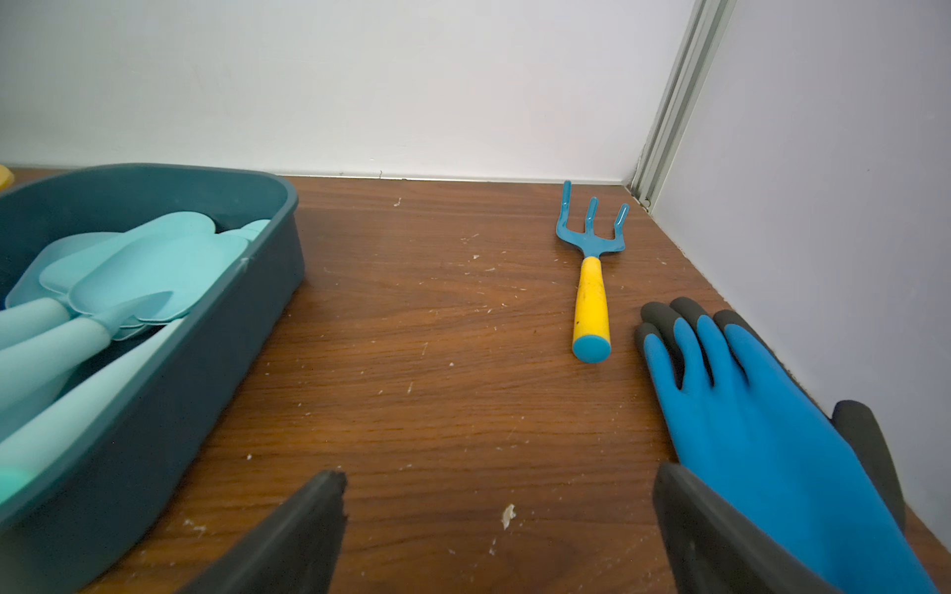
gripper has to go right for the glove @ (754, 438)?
Yes
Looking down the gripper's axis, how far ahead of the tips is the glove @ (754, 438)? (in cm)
Roughly 7.7 cm ahead of the tips.
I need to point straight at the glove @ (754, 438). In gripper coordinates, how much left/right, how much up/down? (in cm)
Go 14.7 cm to the right and 6.4 cm down.
